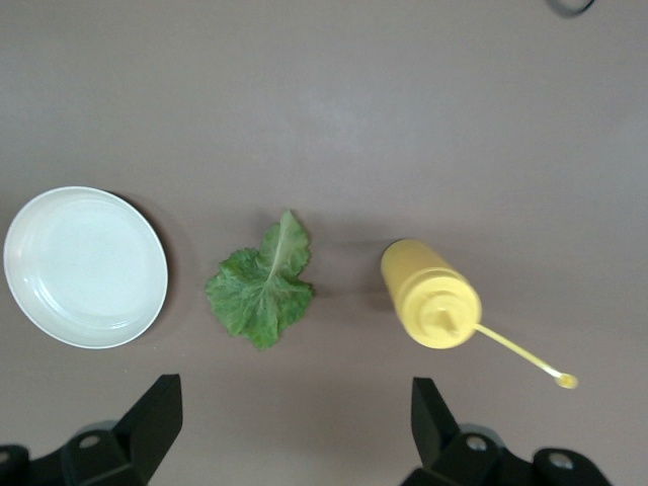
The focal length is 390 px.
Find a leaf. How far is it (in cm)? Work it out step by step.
Location: (257, 296)
Edge pixels: (222, 323), (309, 253)
Size in pixels = sqrt((309 - 222)**2 + (323 - 253)**2) = 112 px
Physical size ~ 14.0 cm
Distance = focal length * physical size / size in pixels = 390 * 14.0 / 112 = 48.8 cm
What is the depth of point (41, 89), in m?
0.450
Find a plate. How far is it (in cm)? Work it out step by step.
Location: (86, 272)
Edge pixels: (86, 187), (86, 347)
Size in pixels = 347 - 187 = 160 px
Physical size ~ 19.7 cm
Distance = focal length * physical size / size in pixels = 390 * 19.7 / 160 = 48.0 cm
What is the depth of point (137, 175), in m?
0.463
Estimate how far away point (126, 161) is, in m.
0.461
